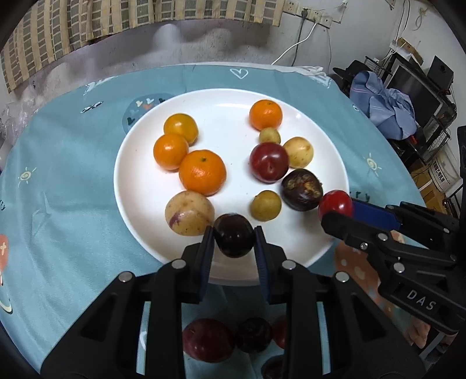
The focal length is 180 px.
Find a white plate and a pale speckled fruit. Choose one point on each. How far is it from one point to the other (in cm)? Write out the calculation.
White plate: at (144, 188), depth ≈ 16.6 cm
Pale speckled fruit: at (190, 212), depth ≈ 13.4 cm
Difference in the image plane ≈ 5.9 cm
Depth difference = 16.6 - 13.4 = 3.2 cm
Total distance = √(difference in the image plane² + depth difference²) = √(5.9² + 3.2²) = 6.7 cm
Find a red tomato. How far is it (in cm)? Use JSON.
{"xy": [335, 200], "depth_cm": 11.6}
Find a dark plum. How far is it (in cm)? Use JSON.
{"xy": [253, 337], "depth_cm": 9.7}
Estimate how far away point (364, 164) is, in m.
0.23
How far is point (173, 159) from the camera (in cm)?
16.4
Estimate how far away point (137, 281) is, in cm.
6.6
